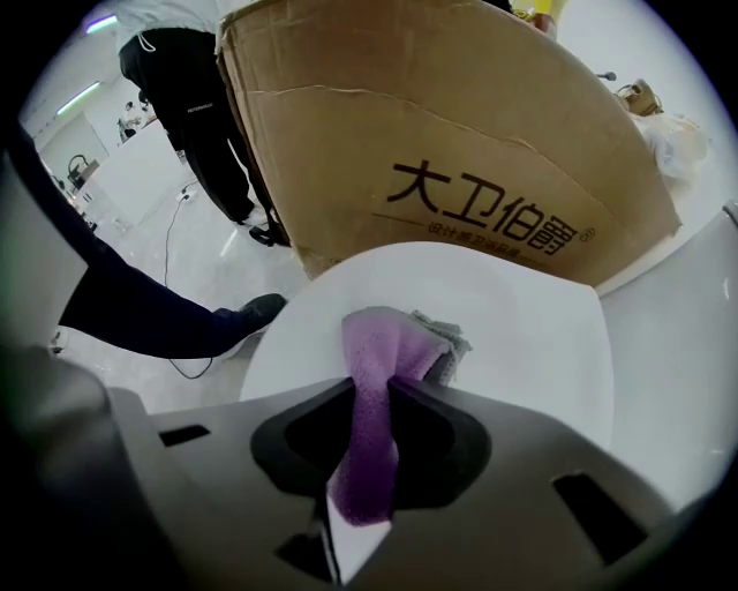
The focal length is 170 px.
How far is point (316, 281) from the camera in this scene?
0.480ft

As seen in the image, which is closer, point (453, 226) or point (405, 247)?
point (405, 247)

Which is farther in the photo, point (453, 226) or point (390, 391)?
point (453, 226)

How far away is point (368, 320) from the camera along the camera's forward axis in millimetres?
119

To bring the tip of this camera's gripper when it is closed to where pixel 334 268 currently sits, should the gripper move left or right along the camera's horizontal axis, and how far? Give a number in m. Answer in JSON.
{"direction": "left", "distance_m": 0.026}

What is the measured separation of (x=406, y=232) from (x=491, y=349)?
23.3cm

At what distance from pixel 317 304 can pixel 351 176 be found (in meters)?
0.198

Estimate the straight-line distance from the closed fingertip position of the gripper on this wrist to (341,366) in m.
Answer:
0.031

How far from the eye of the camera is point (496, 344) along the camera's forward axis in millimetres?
147

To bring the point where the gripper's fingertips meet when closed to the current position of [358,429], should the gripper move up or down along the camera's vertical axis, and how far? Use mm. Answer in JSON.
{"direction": "down", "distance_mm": 31}

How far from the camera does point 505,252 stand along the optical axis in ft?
0.923

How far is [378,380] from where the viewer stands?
0.325 feet

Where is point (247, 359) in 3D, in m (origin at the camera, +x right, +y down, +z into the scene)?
(-0.393, 0.206, 0.465)

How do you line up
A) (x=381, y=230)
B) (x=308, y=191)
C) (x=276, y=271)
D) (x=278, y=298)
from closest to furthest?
(x=308, y=191) → (x=381, y=230) → (x=278, y=298) → (x=276, y=271)

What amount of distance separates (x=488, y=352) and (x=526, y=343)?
0.053 m

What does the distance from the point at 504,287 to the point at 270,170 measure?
36.9 cm

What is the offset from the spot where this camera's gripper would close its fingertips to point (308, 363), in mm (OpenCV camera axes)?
(-43, 1, 22)

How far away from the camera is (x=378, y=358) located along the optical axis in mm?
105

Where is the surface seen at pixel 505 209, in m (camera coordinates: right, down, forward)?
(0.203, -0.129, 0.211)

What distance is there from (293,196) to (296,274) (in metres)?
0.371

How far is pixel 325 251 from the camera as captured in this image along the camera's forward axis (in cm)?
40.6

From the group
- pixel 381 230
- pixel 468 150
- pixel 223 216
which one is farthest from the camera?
pixel 223 216

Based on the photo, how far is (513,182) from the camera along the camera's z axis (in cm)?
17.2

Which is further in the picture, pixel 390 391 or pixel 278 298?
pixel 278 298

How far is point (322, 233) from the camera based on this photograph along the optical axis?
1.147 feet

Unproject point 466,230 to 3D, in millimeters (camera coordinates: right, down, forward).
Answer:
(161, -109, 266)

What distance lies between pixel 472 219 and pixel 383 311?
0.777 feet
